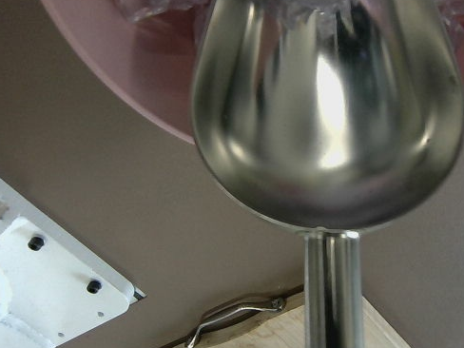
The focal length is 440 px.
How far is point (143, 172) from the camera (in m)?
0.327
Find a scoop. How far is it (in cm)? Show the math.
Position in the image: (328, 99)
Endpoints: (204, 160), (454, 160)
Size in the image = 454 − 204 = 250 px
Real size ≈ 8.4 cm
Distance from the camera = focal length × real size / size in the image = 440 × 8.4 / 250 = 14.8 cm
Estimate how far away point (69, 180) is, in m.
0.335
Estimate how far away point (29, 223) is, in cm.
34.4
